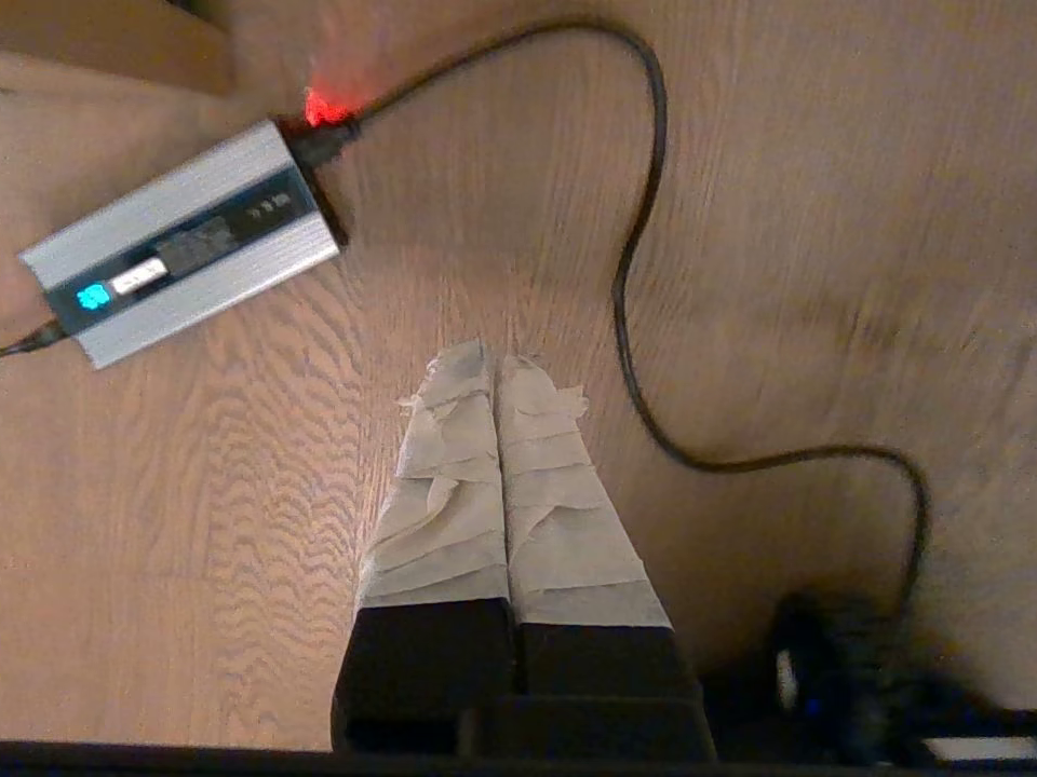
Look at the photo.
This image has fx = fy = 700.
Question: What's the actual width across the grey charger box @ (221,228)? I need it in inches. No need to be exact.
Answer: That'd be about 4 inches.

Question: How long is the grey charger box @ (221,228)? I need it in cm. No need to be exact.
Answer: Around 22 centimetres long.

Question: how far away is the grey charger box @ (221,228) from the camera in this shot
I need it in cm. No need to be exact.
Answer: The grey charger box @ (221,228) sits about 52 centimetres away.

